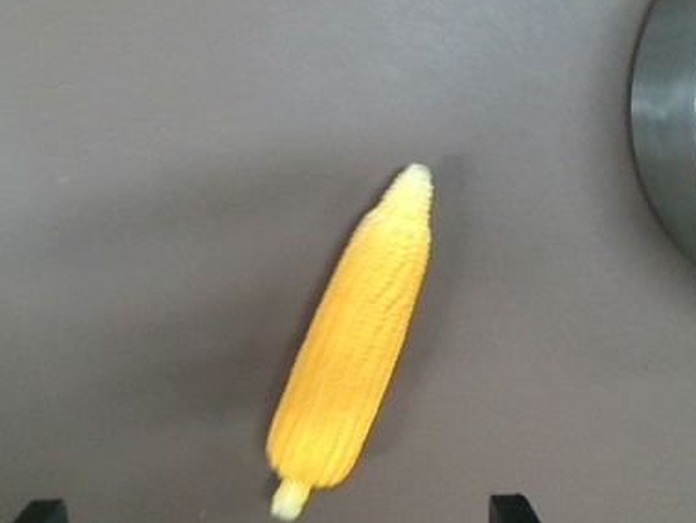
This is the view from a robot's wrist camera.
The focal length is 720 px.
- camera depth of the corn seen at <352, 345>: 14.3 inches
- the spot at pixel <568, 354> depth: 15.8 inches
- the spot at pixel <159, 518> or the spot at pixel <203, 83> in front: the spot at pixel <203, 83>
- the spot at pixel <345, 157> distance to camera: 14.9 inches
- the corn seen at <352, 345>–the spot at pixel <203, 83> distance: 6.2 inches
